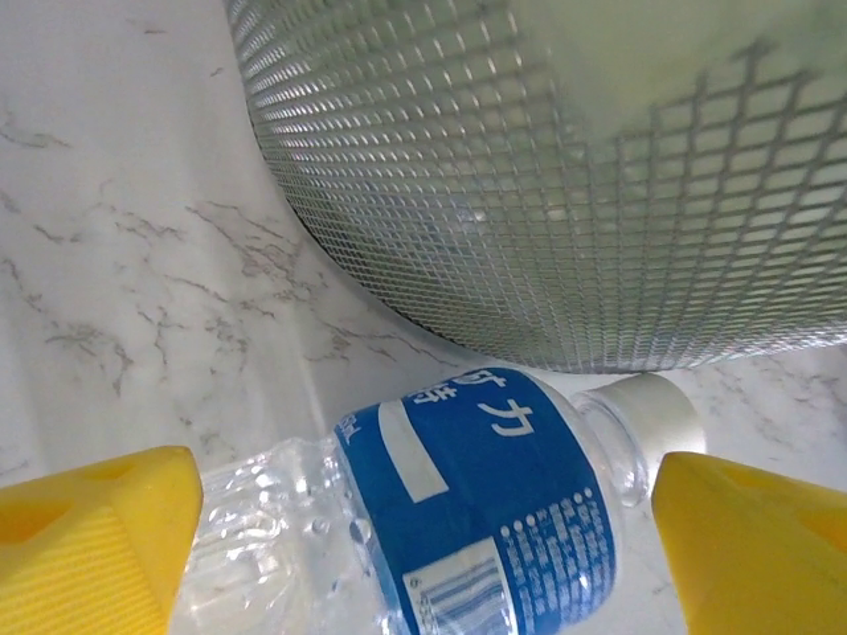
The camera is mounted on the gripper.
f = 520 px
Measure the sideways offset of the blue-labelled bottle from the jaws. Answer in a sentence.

Centering the tool tip on the blue-labelled bottle calls for a sideways translation of 6 millimeters to the right.

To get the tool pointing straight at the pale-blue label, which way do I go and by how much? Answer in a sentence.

To face the pale-blue label head-on, the hand should translate 9 millimeters to the right and 6 millimeters down.

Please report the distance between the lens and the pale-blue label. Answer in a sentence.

The distance between the lens and the pale-blue label is 103 millimeters.

